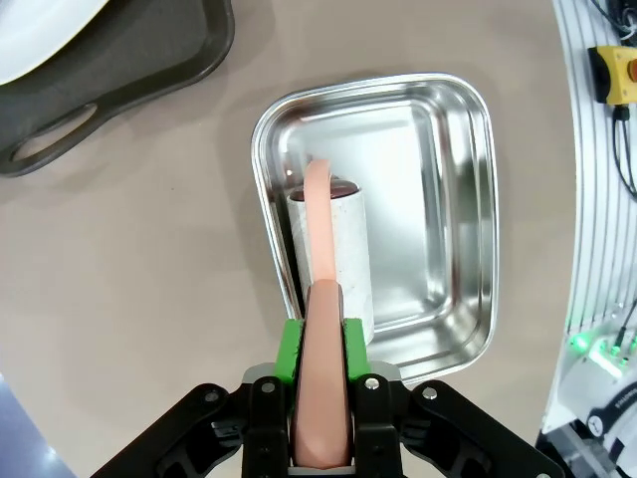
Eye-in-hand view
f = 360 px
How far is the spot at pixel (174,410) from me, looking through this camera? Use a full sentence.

Measured from the camera, the spot at pixel (174,410) is 8.9 cm away.

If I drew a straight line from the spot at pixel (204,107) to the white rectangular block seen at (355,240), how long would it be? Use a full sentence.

distance from the spot at pixel (204,107) to the white rectangular block seen at (355,240) is roughly 12.7 cm

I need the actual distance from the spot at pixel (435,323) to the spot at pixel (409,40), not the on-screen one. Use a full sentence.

The spot at pixel (435,323) and the spot at pixel (409,40) are 20.1 cm apart.

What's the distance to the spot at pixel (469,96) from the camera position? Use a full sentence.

The spot at pixel (469,96) lies at roughly 16.7 cm from the camera.

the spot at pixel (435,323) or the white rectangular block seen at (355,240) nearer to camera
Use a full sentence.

Of the two, the spot at pixel (435,323) and the white rectangular block seen at (355,240), the one nearest the camera is the white rectangular block seen at (355,240).

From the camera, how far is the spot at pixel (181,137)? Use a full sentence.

The distance between the lens and the spot at pixel (181,137) is 21.6 cm.

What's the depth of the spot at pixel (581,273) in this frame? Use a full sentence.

From the lens, the spot at pixel (581,273) is about 44.2 cm away.

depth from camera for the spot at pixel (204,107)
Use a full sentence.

The spot at pixel (204,107) is at a depth of 21.1 cm.

